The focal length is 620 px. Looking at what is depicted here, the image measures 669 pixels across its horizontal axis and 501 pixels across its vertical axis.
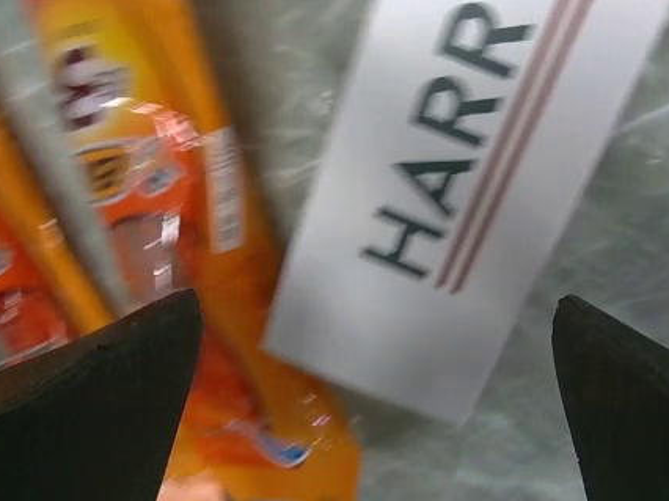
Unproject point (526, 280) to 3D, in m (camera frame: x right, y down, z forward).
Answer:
(0.045, 0.007, 0.140)

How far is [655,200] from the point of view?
157 millimetres

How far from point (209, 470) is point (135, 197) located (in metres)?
0.099

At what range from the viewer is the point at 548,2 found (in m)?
0.117

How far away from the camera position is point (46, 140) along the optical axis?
19.6 centimetres

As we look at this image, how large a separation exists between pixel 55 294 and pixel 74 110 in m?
0.066

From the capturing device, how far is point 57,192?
20.1 centimetres

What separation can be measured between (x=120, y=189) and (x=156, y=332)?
0.047 metres

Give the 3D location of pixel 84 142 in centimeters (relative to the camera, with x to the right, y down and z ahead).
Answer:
(-6.2, -2.7, 16.0)

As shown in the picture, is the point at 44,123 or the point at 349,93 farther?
the point at 44,123

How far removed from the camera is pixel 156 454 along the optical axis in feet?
0.424

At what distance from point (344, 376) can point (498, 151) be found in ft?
0.226

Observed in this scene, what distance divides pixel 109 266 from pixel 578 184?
14.8cm

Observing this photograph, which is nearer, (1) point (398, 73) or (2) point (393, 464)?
(1) point (398, 73)

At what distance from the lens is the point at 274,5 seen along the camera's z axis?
0.540ft

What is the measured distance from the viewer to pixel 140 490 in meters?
0.122

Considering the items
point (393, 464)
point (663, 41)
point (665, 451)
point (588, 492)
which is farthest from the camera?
point (393, 464)

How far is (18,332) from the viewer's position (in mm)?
194

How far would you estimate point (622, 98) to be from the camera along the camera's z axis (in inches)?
4.75

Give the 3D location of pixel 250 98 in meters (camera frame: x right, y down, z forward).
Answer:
(-0.023, -0.043, 0.175)

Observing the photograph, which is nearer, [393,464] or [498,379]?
[498,379]

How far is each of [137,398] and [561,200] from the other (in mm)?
95

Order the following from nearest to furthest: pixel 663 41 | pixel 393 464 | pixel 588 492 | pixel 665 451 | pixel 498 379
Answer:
1. pixel 665 451
2. pixel 588 492
3. pixel 663 41
4. pixel 498 379
5. pixel 393 464
